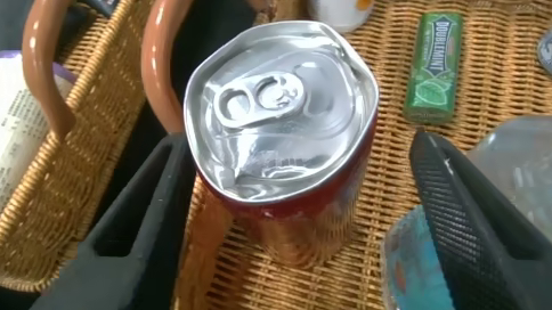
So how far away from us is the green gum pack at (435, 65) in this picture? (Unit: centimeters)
25.3 centimeters.
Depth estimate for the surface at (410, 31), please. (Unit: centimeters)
29.5 centimeters.
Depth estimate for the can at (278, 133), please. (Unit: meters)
0.095 meters.
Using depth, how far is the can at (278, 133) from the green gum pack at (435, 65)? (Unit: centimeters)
20.0 centimeters.
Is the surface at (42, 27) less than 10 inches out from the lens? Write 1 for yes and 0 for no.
1
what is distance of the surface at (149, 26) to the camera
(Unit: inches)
6.5 inches.
